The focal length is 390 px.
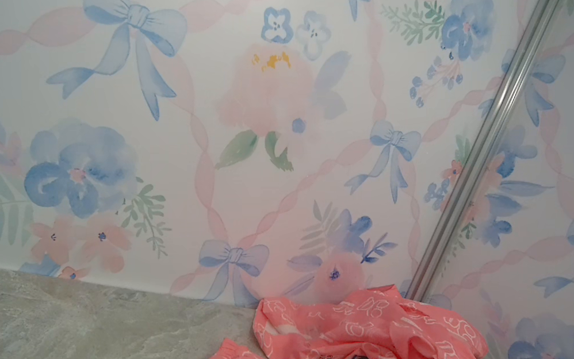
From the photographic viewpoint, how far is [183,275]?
67.0cm

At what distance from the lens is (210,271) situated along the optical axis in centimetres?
69.7

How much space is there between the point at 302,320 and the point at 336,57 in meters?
0.46

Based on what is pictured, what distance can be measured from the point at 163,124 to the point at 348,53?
0.36 meters

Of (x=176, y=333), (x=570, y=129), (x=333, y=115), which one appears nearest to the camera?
(x=176, y=333)

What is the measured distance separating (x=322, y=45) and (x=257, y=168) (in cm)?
23.7

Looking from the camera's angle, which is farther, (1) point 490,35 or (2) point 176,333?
(1) point 490,35

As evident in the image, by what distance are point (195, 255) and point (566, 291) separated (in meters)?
0.69

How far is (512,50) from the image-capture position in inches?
36.87

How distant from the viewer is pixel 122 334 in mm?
486

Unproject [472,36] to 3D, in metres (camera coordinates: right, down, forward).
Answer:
(0.393, -0.288, 0.864)

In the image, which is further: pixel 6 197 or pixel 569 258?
pixel 569 258

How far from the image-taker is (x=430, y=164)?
2.996 feet

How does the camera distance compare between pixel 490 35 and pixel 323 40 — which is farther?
pixel 490 35

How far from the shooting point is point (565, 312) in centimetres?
77.1

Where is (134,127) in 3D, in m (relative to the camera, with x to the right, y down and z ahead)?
(-0.233, -0.073, 0.563)

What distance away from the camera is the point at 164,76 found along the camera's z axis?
56.6cm

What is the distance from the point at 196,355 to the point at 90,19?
1.473ft

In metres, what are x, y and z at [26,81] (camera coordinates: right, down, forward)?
(-0.345, -0.120, 0.475)

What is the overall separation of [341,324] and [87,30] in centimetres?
52.6

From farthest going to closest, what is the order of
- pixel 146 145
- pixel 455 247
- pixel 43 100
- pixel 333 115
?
1. pixel 455 247
2. pixel 333 115
3. pixel 146 145
4. pixel 43 100

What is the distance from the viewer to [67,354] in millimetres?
413

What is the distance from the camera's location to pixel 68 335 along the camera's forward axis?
44.1 centimetres
